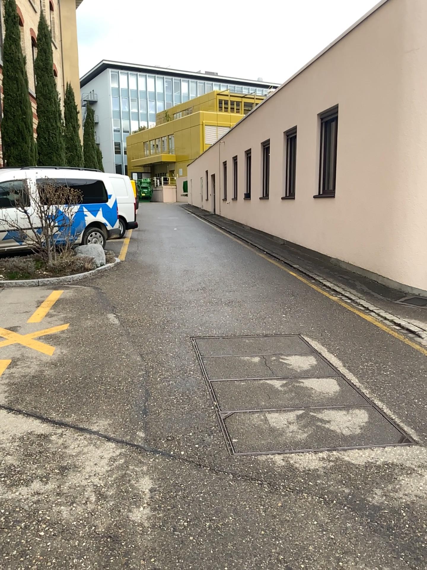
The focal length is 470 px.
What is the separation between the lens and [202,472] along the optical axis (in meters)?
2.62

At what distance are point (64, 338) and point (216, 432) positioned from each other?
90.9 inches

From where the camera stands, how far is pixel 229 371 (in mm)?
4094

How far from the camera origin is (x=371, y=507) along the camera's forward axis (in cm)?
236

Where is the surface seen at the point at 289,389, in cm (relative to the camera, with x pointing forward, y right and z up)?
(375, 61, -88)

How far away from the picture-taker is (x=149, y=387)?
12.2ft

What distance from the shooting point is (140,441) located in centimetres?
292

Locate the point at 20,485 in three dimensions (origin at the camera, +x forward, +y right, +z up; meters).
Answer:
(2.44, -0.99, -1.06)

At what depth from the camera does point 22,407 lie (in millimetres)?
3312

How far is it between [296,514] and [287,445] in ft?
2.10

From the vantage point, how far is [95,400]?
3.45 metres

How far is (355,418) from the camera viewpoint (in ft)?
10.8

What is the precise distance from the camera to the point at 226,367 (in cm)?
420

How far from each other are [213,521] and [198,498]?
18 cm

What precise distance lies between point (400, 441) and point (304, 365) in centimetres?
132

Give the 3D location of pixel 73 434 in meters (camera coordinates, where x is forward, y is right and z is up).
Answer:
(2.97, -0.87, -0.97)

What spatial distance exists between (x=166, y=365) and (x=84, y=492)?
71.9 inches
